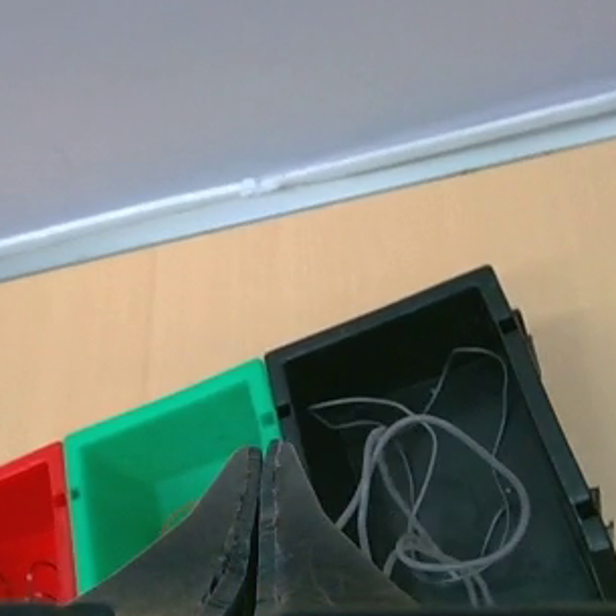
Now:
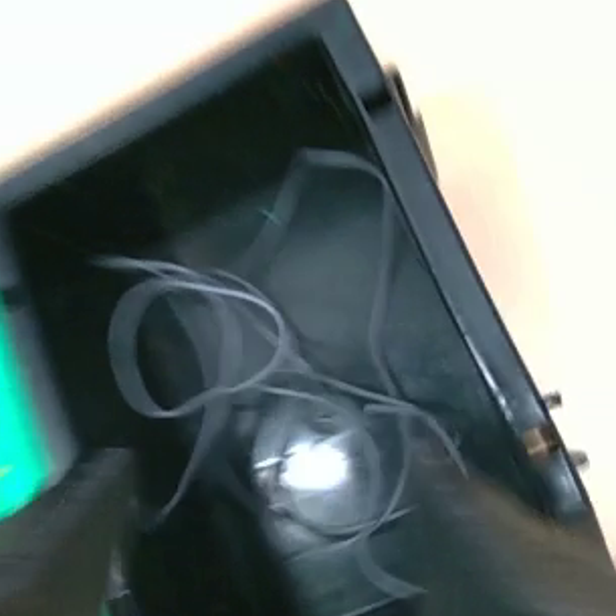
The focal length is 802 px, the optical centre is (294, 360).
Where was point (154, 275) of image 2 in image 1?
[356, 417]
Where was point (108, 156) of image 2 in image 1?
[350, 340]
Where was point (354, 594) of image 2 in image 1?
out of view
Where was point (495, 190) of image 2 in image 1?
[580, 387]
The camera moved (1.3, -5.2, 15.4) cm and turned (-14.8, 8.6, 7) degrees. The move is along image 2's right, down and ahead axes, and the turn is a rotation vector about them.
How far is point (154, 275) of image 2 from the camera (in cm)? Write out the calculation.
Same point in image 1: (356, 417)
Lens distortion: small
Corrected for the turn = (356, 417) rotated by (14.8, -8.6, -7) degrees = (229, 207)
Disparity in x = 229 - 154 = 75 px
Pixels from centre = 229 - 294 = -65 px
Depth = (focal length * move right - pixels from centre * move ahead) / disparity = (802 * 1.3 - (-65) * 15.4) / 75 = (1042.6 - (-1001)) / 75 = 2043.6 / 75 = 27.2 cm
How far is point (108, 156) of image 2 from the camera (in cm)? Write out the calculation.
Same point in image 1: (350, 340)
Lens distortion: small
Corrected for the turn = (350, 340) rotated by (14.8, -8.6, -7) degrees = (213, 127)
Disparity in x = 213 - 108 = 105 px
Pixels from centre = 213 - 294 = -81 px
Depth = (focal length * move right - pixels from centre * move ahead) / disparity = (802 * 1.3 - (-81) * 15.4) / 105 = (1042.6 - (-1247.4)) / 105 = 2290 / 105 = 21.8 cm
